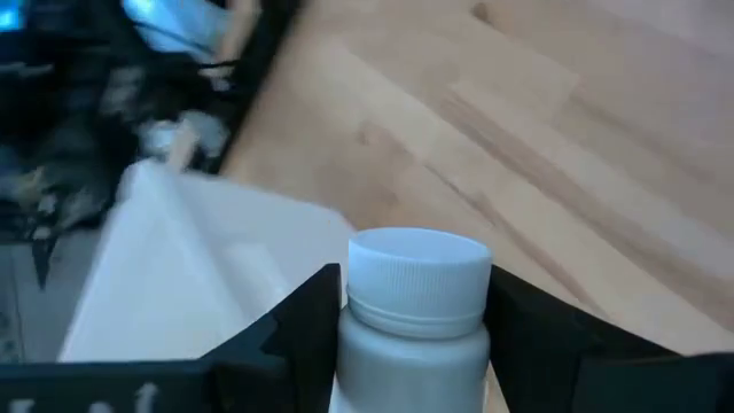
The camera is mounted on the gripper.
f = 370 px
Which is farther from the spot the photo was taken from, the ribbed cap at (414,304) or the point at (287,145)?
The point at (287,145).
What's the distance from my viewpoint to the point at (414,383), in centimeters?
About 7.5 cm.
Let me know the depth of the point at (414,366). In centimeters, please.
About 7.5 cm.
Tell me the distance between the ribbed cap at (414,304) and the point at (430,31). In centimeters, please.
About 35.4 cm.
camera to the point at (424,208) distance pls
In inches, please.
About 14.2 in.
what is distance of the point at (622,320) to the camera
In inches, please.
About 10.1 in.
